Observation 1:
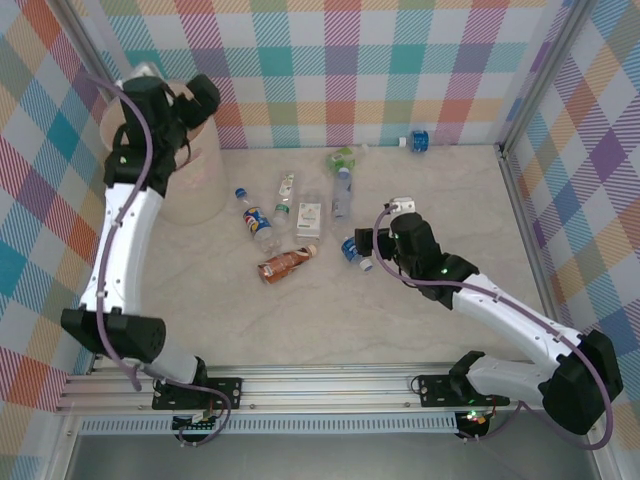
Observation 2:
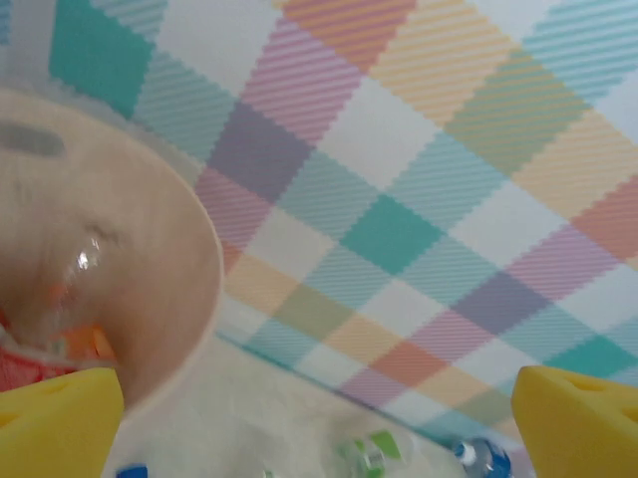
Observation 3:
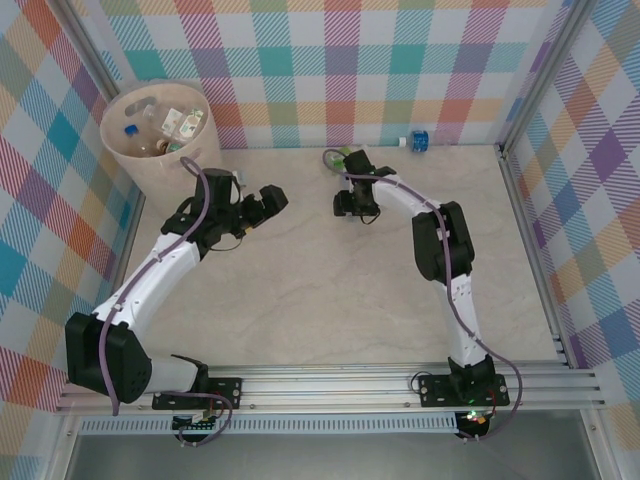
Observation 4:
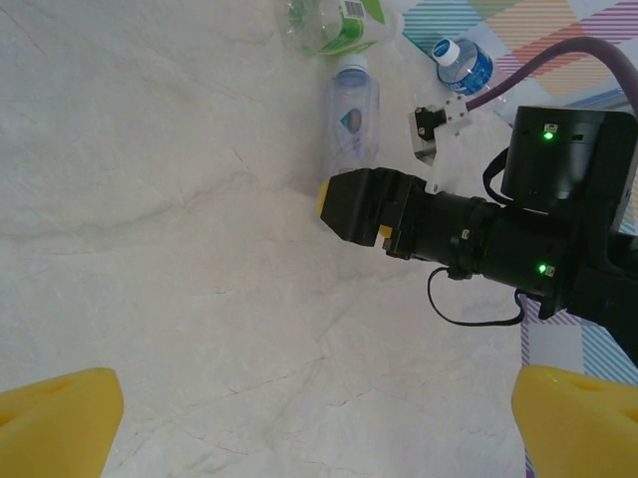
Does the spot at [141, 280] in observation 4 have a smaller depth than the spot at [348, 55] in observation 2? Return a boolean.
True
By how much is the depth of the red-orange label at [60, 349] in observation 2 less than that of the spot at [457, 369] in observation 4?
6.9 in
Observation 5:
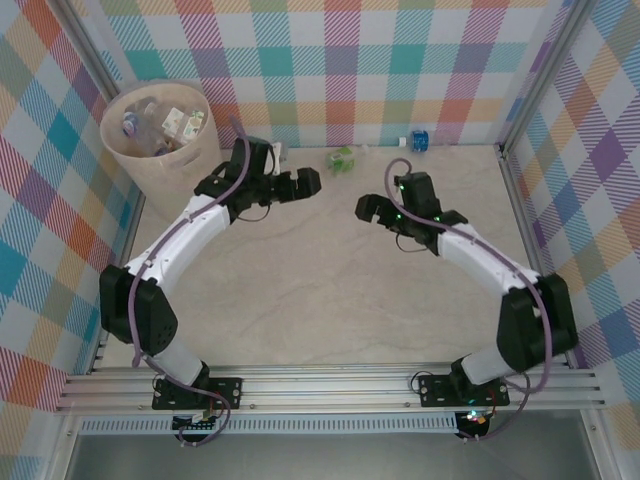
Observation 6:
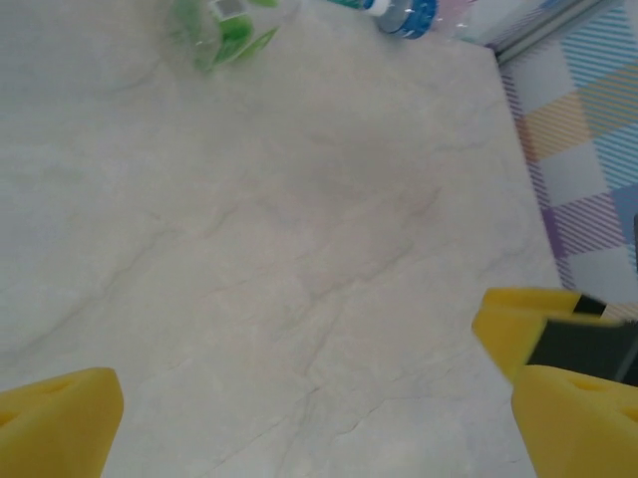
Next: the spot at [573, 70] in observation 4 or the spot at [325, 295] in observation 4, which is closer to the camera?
The spot at [325, 295] in observation 4
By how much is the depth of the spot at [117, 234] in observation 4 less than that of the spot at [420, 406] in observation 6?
5.6 in
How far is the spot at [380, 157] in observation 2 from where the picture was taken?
15.5 in
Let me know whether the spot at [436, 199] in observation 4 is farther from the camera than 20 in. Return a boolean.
False
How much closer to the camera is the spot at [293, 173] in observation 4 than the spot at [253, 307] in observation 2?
7.4 in
